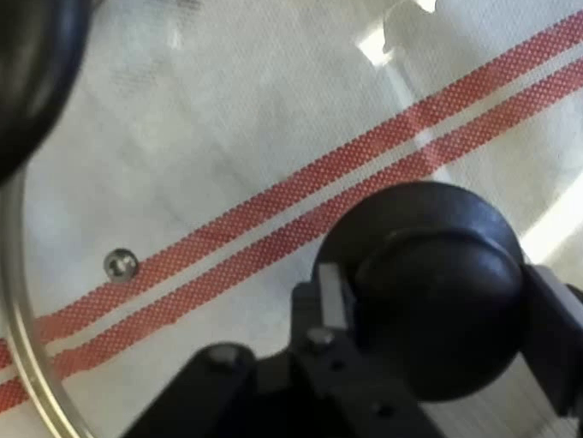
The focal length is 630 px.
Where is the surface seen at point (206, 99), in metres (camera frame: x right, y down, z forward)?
(-0.028, -0.040, 0.212)

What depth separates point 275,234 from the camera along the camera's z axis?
222 mm

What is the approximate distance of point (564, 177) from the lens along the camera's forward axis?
0.224m

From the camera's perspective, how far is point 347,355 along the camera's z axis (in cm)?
11.9

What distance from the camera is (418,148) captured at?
0.219 meters

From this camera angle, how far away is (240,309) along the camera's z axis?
22.7 centimetres

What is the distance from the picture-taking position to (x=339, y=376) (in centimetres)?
11.1

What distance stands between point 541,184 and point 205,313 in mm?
130

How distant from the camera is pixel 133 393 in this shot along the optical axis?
231 mm

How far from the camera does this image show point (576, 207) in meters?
0.226

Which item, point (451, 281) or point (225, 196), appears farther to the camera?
point (225, 196)

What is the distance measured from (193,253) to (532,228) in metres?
0.123

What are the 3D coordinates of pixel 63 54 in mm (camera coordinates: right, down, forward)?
(-38, -27, 107)

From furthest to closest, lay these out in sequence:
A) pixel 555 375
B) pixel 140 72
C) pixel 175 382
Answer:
pixel 140 72 → pixel 555 375 → pixel 175 382

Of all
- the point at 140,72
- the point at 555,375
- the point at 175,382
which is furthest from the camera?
the point at 140,72

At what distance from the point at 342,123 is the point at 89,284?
0.105 meters

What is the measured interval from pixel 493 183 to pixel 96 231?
0.461ft

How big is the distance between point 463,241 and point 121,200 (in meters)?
0.120

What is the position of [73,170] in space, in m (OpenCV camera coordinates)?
(-0.073, -0.016, 0.215)

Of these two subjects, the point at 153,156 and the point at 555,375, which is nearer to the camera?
the point at 555,375

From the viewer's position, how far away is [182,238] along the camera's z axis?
221 millimetres

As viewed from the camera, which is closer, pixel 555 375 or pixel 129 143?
pixel 555 375

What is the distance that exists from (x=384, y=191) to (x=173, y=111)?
8.2 cm
